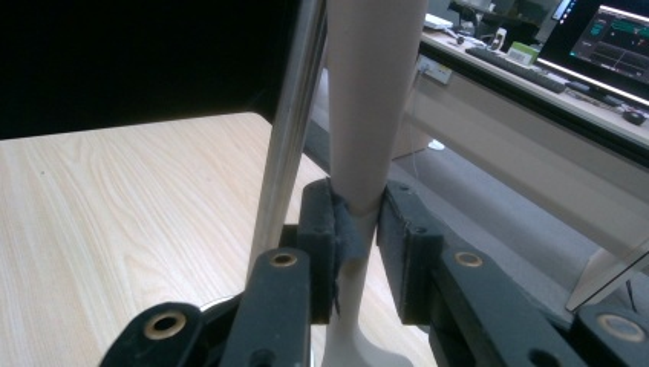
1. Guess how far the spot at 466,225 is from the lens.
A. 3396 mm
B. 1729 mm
B
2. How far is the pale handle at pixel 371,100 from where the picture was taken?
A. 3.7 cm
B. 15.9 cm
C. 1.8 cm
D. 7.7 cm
D
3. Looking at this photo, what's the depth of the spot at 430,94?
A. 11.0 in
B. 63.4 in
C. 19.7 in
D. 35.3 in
B
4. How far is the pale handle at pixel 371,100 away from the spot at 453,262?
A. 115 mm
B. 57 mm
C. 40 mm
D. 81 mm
C
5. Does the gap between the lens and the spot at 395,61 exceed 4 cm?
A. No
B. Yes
B
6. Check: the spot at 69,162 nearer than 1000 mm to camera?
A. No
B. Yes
B
